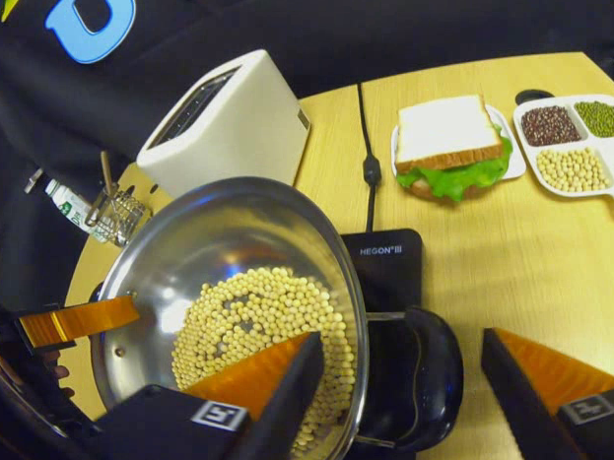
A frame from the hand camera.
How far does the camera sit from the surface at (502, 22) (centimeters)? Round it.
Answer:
Looks like 40 centimeters.
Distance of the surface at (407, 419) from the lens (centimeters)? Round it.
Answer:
Its depth is about 16 centimeters.
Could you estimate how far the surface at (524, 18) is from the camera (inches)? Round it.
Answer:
Maybe 15 inches.
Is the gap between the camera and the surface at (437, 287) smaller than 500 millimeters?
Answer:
Yes
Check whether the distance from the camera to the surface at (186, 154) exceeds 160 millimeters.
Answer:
Yes
